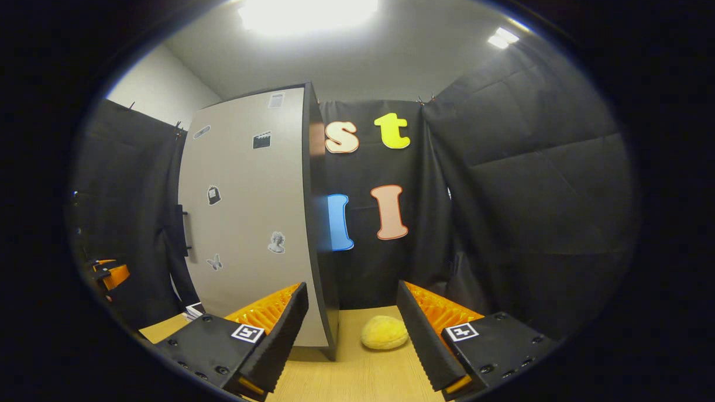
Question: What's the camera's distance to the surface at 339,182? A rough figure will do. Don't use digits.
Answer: Ninety-five centimetres

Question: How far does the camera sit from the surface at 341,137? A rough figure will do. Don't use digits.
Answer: One hundred centimetres

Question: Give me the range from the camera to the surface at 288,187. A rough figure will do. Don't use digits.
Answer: Thirty-seven centimetres

